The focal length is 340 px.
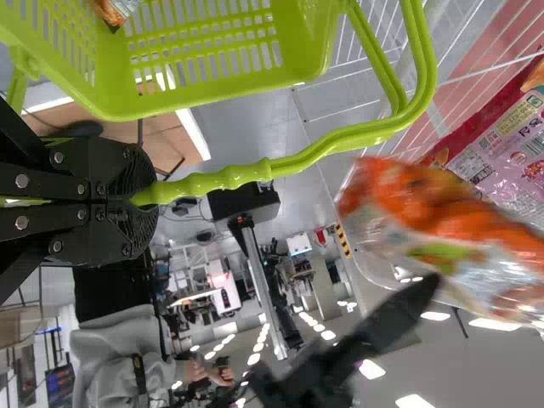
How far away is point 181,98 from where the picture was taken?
0.37 meters

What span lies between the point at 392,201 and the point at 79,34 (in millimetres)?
317

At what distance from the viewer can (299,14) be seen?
1.184ft

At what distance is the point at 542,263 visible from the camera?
239 millimetres

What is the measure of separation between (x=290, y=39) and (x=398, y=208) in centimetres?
22.9

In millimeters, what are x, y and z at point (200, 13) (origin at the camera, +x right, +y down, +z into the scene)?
(-82, -217, 382)

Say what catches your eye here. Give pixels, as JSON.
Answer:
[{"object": "handle", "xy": [223, 176]}]

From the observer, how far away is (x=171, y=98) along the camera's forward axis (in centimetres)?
37.1

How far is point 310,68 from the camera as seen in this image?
361 millimetres

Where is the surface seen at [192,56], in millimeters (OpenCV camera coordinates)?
(-91, -166, 383)

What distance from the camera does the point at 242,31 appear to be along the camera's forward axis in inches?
15.05

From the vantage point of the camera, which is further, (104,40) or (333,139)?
(104,40)

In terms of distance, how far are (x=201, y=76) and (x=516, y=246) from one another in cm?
34.4

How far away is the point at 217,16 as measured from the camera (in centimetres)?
38.0

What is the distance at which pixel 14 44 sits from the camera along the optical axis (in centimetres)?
23.4

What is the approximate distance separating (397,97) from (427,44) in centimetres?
3.6
